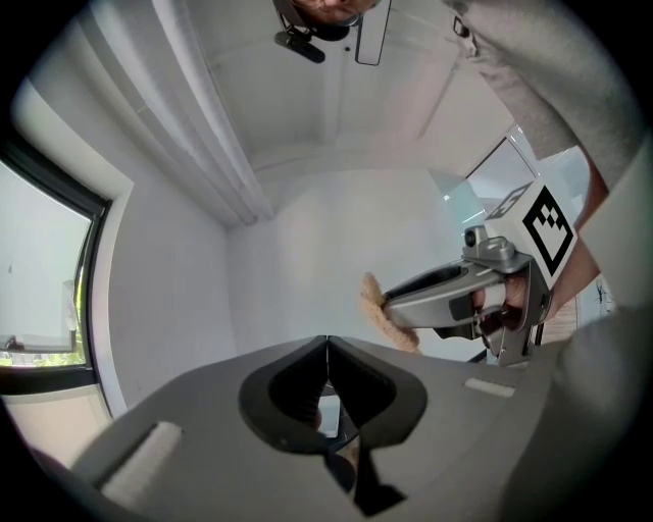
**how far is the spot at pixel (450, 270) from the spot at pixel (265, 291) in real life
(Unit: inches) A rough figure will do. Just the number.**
53

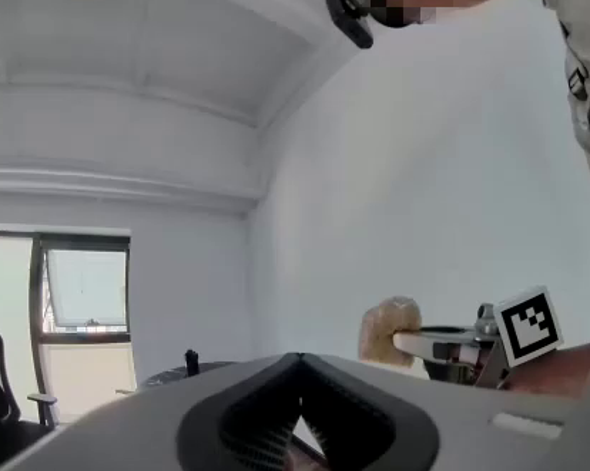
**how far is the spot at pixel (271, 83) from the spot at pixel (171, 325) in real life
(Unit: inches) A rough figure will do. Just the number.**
100

